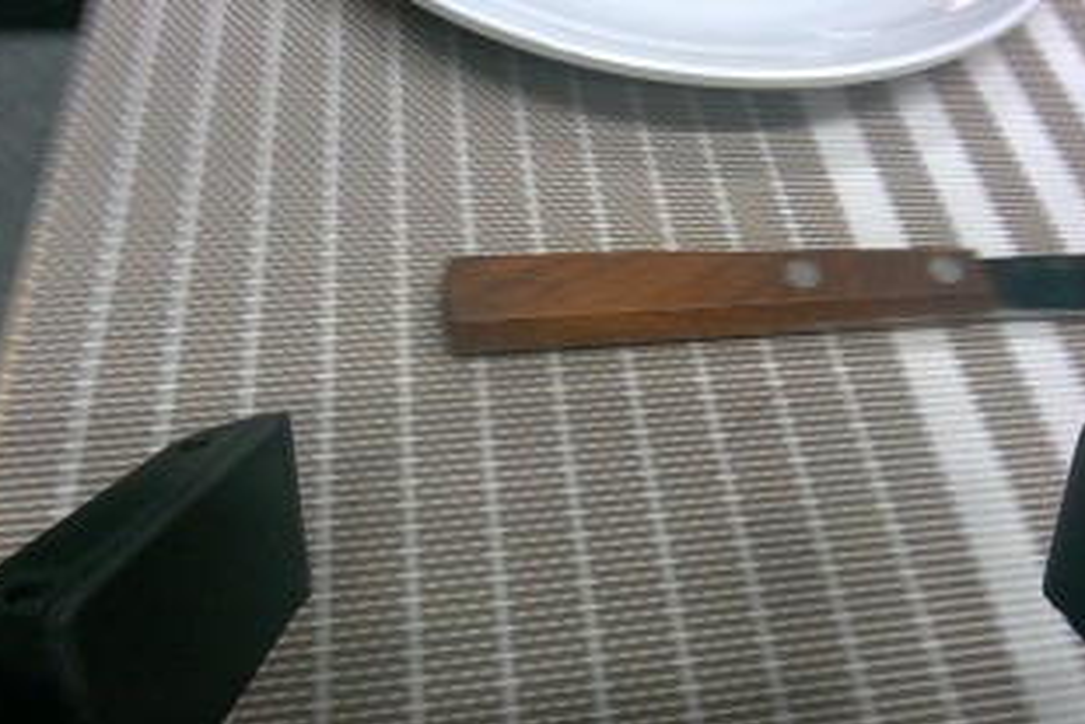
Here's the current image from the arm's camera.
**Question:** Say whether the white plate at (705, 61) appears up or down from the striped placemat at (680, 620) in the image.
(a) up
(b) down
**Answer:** (a)

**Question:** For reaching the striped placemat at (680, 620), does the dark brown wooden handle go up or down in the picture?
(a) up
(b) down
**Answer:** (b)

